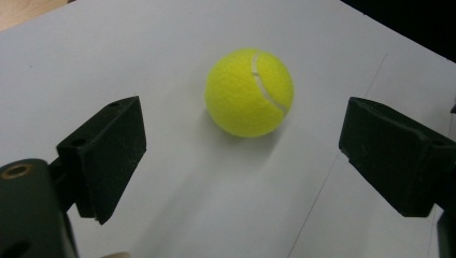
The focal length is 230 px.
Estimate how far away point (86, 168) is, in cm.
6.5
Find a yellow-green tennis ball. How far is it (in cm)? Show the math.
Location: (248, 86)
Endpoints: (249, 48), (249, 137)
Span in the image = 137 - 48 = 89 px
True span ≈ 6.1 cm
Depth = focal length · true span / span in the image = 230 · 6.1 / 89 = 15.8 cm
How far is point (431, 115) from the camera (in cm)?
26.0
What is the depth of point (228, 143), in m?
0.192
